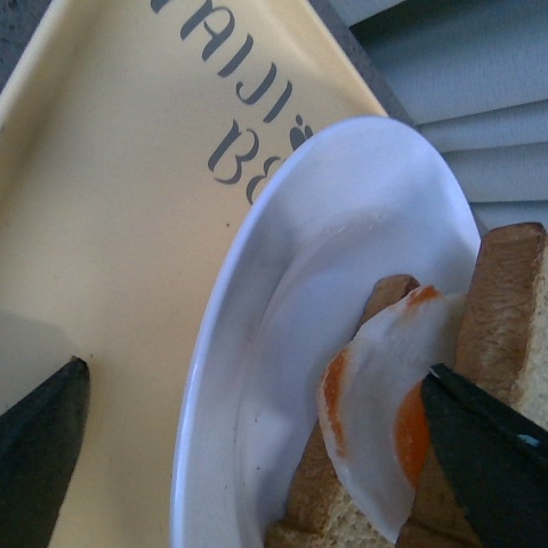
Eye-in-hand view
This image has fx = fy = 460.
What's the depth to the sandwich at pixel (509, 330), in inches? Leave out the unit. 5.2
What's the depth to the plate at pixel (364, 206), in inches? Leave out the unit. 6.4
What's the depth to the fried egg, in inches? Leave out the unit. 5.4
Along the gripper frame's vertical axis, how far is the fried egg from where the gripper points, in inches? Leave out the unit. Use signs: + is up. -1.4
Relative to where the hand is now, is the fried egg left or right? right
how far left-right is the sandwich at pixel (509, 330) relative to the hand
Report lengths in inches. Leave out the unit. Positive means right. 3.2
